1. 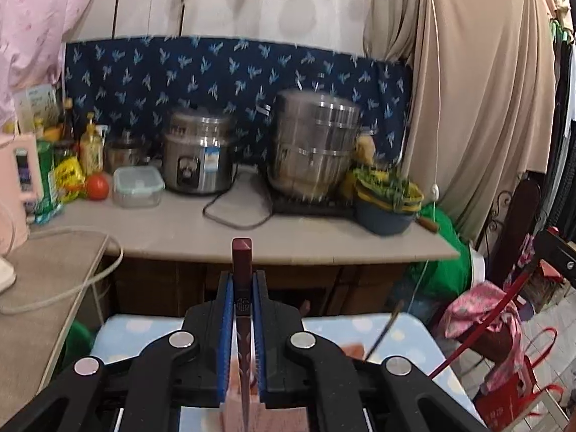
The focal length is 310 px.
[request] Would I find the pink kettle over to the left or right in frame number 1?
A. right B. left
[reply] B. left
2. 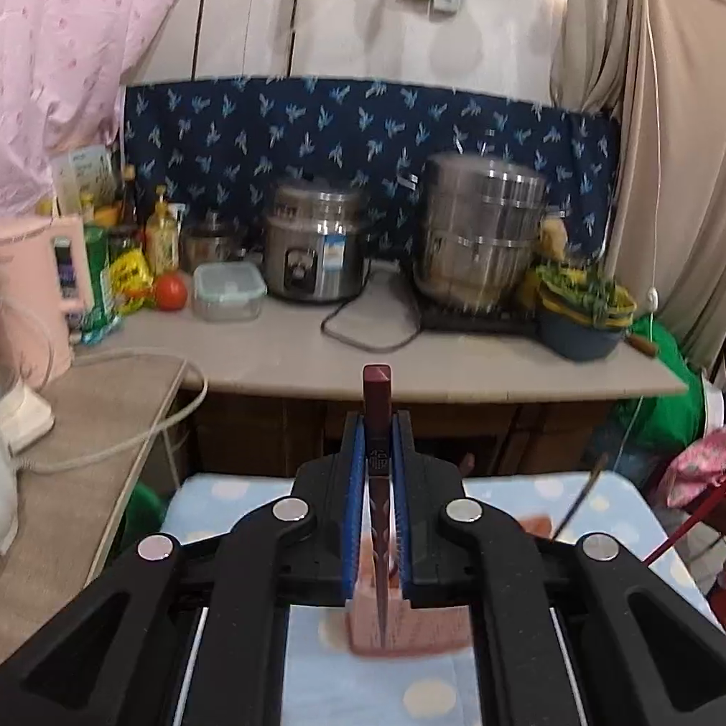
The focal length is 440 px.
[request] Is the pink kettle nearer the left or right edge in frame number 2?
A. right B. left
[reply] B. left
